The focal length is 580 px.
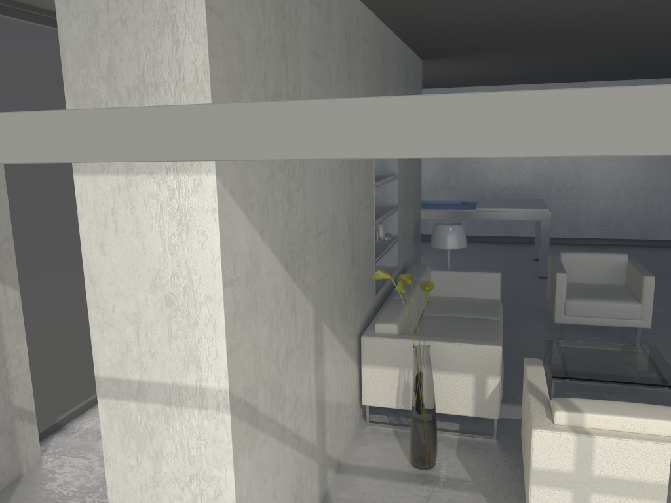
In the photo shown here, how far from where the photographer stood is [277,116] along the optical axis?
0.49m

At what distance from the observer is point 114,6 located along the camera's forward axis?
1.65 meters

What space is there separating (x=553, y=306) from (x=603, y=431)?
288 cm

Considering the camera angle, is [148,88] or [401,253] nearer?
[148,88]

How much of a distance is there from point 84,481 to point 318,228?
1.85 m

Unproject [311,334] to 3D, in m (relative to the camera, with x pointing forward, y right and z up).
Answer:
(2.59, -0.11, -0.37)

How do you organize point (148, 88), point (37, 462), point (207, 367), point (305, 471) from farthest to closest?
point (37, 462) > point (305, 471) > point (207, 367) > point (148, 88)

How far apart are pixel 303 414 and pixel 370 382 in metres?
1.01

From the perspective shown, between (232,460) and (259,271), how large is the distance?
2.03 ft

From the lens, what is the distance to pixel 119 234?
1.79 meters

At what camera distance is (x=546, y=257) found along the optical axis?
707cm

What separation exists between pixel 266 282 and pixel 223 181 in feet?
1.56

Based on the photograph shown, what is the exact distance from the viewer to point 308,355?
8.40ft

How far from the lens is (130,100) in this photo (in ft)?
5.57

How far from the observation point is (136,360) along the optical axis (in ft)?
6.12

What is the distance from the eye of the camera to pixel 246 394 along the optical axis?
1.92m

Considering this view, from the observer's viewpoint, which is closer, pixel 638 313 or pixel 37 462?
pixel 37 462

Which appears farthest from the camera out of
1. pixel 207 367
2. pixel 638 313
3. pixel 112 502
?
pixel 638 313

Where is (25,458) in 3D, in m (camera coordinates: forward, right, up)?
(3.14, -1.68, -1.12)

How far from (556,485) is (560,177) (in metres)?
7.57

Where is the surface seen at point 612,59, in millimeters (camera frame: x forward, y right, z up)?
(6140, 2925, 2032)

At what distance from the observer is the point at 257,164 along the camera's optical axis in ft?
6.42
